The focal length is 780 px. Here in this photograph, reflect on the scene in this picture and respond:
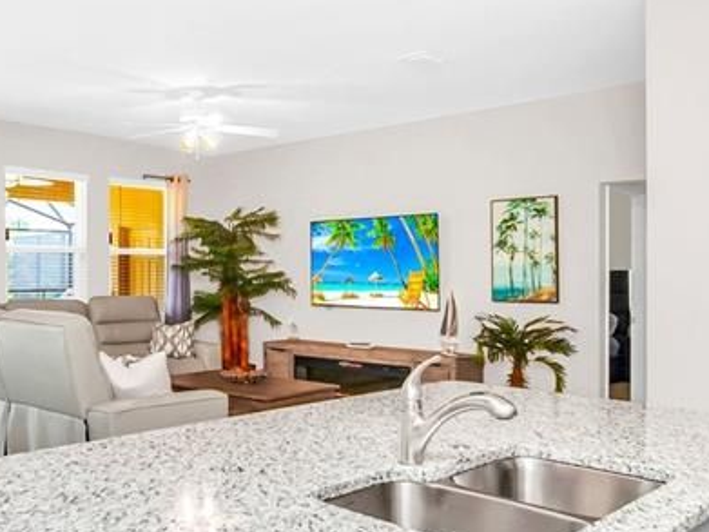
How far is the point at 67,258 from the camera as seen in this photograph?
22.7ft

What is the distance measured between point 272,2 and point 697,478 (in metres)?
2.93

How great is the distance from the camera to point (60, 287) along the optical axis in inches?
271

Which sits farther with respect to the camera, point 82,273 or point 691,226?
point 82,273

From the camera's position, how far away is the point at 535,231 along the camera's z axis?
5991mm

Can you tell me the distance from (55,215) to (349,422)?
568 centimetres

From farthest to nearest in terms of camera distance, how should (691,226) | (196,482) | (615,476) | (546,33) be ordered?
(546,33) → (691,226) → (615,476) → (196,482)

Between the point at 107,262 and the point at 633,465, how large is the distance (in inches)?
243

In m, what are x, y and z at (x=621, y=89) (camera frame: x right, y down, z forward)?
(1.78, -1.19, 5.62)

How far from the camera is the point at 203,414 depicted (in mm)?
4053

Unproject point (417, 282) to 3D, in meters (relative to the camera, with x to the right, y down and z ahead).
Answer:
(0.49, 0.15, 6.59)

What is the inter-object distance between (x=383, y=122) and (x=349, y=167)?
1.88 ft

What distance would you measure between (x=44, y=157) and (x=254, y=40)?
125 inches

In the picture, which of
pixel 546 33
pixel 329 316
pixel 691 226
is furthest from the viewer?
pixel 329 316

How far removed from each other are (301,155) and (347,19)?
3.47m

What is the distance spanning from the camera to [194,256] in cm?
754

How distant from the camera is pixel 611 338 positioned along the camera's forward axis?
576cm

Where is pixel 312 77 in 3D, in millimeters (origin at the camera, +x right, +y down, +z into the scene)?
(-300, -1223, 5133)

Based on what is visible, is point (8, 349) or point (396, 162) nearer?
point (8, 349)

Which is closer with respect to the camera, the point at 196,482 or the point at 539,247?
the point at 196,482

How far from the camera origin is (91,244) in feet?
22.8

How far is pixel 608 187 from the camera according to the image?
5721mm

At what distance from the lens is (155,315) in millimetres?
6838
